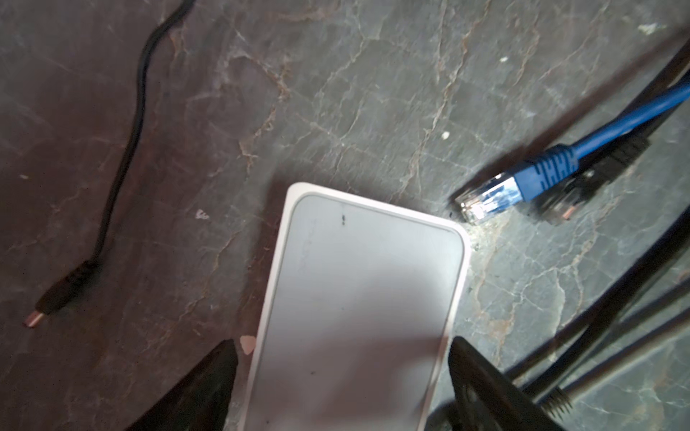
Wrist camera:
what in-plane offset gets the end effector aligned with the white switch in the wrist cam view
[1] right 10 mm and up 21 mm
[2] right 10 mm and down 21 mm
Answer:
[1]
What's the remaining forward stroke to the white switch? [millimeters]
Answer:
6 mm
From the wrist camera view, how far is the black network plug at (560, 213) from the fingertips?
[1] 71 mm
[2] 34 mm
[3] 49 mm
[4] 102 mm
Answer:
[4]
In the wrist camera image, what side-to-side and up-down translation aligns the tool tip with the blue network plug at (489, 198)?
[1] right 62 mm and down 48 mm
[2] right 62 mm and up 48 mm
[3] left 62 mm and up 48 mm
[4] left 62 mm and down 48 mm
Answer:
[2]
